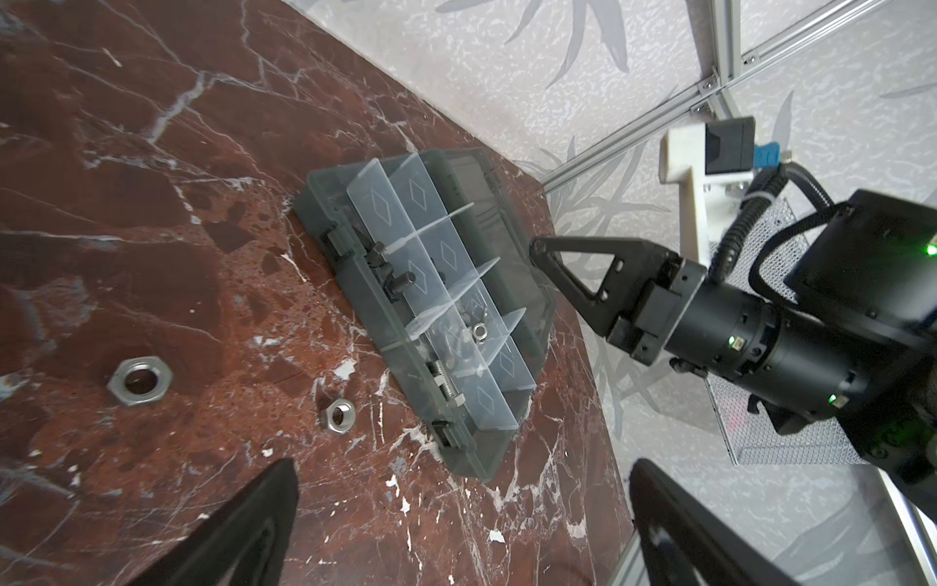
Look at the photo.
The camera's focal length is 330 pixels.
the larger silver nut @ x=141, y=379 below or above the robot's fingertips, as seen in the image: above
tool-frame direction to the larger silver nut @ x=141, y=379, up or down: down
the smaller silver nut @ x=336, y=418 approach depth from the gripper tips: 5.3 in
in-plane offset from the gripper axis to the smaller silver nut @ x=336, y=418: left by 4.0 in; down by 4.6 in
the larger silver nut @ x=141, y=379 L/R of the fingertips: left
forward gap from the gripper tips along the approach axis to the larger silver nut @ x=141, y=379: 3.5 in
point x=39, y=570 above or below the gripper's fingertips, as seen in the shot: below
